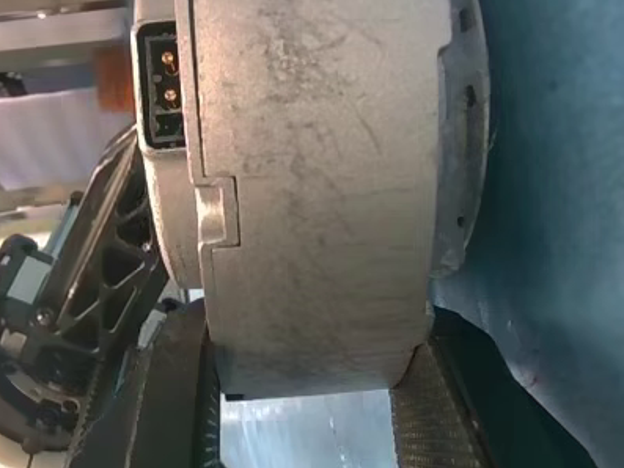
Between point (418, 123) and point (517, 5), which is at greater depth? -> Point (517, 5).
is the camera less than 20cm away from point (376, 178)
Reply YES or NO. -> YES.
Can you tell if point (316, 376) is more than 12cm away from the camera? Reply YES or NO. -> NO.
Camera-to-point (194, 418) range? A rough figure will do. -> Approx. 6cm.
